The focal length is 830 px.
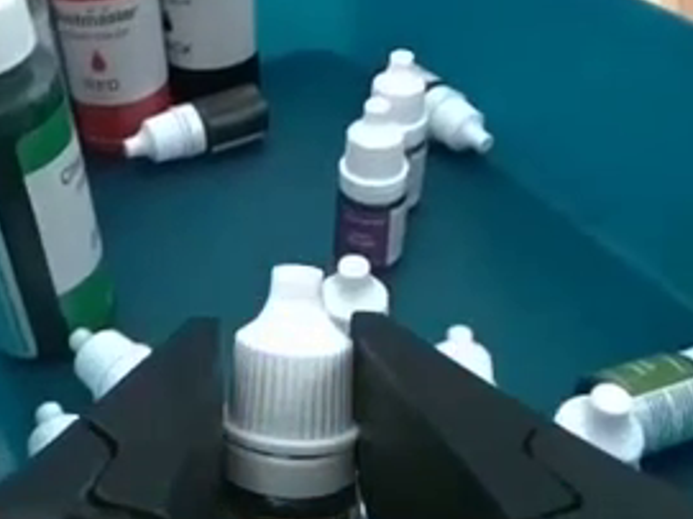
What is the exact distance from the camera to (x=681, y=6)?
14.42 inches

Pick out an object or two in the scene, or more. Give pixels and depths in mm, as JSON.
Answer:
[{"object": "white cap", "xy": [292, 384], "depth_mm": 95}]

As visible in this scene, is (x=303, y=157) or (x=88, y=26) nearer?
(x=88, y=26)

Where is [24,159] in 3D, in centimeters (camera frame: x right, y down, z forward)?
(-7.0, -2.2, 17.1)

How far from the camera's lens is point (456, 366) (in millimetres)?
91

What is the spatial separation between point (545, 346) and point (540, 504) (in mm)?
162

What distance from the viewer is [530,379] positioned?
0.705 ft

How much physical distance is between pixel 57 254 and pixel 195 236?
62mm

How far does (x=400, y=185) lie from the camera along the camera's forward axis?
0.22m

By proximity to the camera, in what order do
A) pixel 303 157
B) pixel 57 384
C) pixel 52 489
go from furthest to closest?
pixel 303 157
pixel 57 384
pixel 52 489

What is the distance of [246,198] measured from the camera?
0.868 ft

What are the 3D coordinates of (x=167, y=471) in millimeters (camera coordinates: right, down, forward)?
(-14, 17, 65)

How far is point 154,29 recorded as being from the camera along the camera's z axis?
257 millimetres

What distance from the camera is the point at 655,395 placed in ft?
0.61

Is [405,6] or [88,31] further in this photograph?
[405,6]

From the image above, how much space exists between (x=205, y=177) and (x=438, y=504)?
0.680ft

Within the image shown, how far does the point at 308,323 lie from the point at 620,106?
16.1cm

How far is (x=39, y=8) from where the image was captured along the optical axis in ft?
0.76
